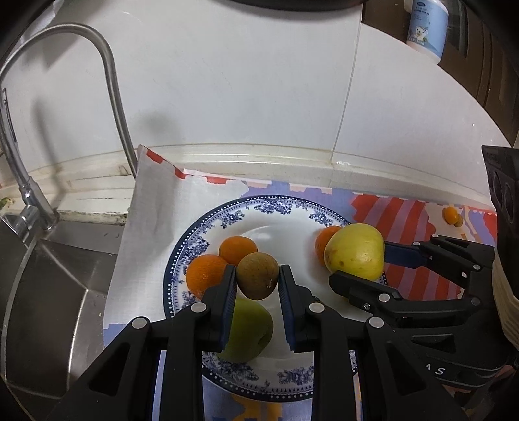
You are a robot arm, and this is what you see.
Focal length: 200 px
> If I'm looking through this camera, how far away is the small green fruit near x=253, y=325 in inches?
~4.6 inches.
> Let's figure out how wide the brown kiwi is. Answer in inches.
~0.9 inches.
